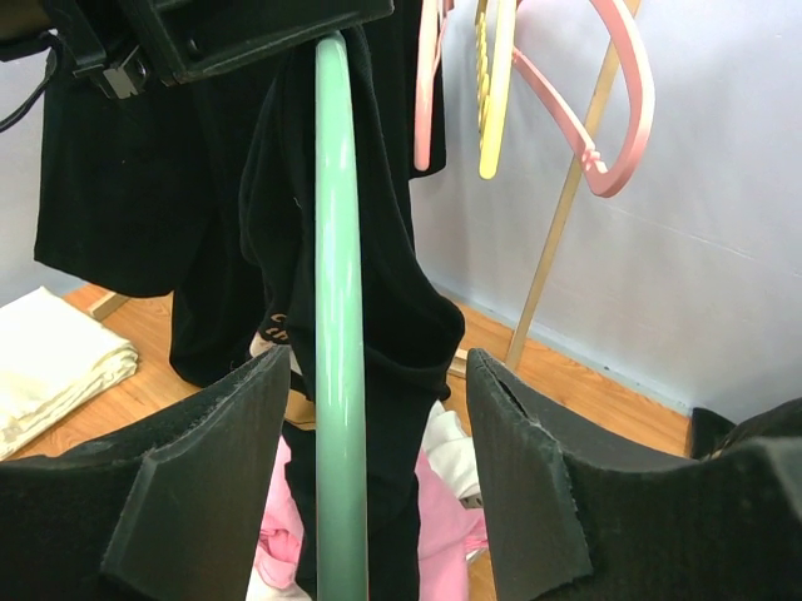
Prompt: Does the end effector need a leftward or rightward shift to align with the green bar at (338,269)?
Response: left

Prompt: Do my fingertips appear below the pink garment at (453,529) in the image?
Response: no

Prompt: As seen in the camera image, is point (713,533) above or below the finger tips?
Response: below

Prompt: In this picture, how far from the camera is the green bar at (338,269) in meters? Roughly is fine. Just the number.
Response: 0.14

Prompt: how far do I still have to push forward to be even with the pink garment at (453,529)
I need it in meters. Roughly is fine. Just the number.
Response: 0.04

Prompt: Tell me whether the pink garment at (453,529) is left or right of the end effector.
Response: right

